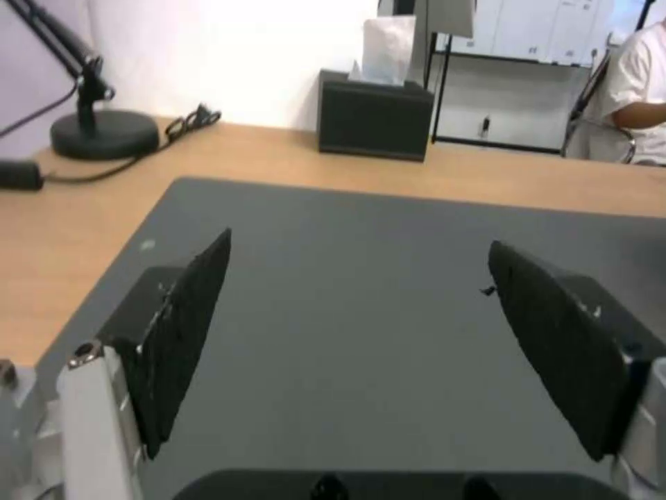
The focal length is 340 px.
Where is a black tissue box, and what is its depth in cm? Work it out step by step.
Position in the image: (364, 119)
Endpoints: (318, 110), (430, 121)
Size in the image = √((430 - 318)² + (121 - 110)²) = 113 px
Actual size ≈ 20.8 cm
Depth = focal length × actual size / size in the image = 340 × 20.8 / 113 = 62.6 cm
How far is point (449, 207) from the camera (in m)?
0.508
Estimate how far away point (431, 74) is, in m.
2.823
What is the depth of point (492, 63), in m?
2.832
